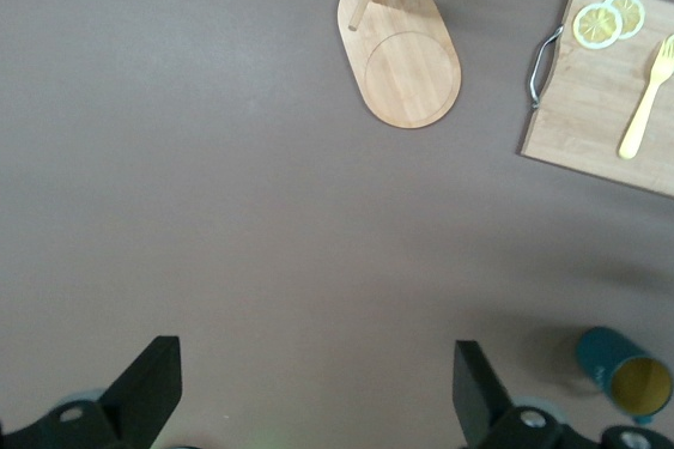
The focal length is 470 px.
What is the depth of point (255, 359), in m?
0.682
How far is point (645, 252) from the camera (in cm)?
65.1
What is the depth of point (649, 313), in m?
0.660
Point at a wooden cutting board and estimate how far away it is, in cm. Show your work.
Location: (595, 86)
Endpoints: (623, 182), (672, 4)
Size in the image = √((672 − 623)² + (182 − 4)²) = 185 px
Real size ≈ 23.7 cm
Distance from the camera = focal length × real size / size in the image = 470 × 23.7 / 185 = 60.2 cm
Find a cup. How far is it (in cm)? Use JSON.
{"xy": [637, 382], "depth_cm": 60.7}
